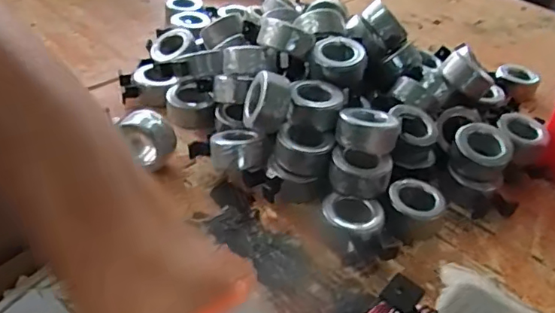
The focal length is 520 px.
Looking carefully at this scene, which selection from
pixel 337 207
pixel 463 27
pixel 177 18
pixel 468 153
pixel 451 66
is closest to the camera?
pixel 337 207

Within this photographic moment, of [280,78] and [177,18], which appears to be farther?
[177,18]

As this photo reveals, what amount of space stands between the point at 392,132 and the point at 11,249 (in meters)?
0.834

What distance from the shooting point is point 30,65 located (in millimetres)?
220

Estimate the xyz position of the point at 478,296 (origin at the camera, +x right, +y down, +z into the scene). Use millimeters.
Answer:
(157, 109, 408)

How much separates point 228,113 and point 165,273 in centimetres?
53.6

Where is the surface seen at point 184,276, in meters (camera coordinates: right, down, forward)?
(-0.036, 0.046, 0.200)

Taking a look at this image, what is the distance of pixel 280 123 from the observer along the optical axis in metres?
0.641

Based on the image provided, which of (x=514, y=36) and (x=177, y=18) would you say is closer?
(x=177, y=18)

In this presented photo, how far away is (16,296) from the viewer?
106.3cm

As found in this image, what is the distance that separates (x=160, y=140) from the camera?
0.685m

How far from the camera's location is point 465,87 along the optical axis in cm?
73.4

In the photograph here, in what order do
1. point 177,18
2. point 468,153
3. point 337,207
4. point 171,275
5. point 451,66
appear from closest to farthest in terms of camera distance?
point 171,275 → point 337,207 → point 468,153 → point 451,66 → point 177,18

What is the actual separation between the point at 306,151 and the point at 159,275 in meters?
0.436

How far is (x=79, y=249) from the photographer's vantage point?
0.653 feet

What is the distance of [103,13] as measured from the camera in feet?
3.332

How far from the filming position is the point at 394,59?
75.6 centimetres

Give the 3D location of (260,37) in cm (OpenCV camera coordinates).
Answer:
(-2.2, -15.6, 68.6)

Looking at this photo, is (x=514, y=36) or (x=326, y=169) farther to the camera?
(x=514, y=36)

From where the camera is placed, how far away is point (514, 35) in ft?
3.904

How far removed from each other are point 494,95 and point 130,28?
0.652m

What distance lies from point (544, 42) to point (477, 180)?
67.0 cm

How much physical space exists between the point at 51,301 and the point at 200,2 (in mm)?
676
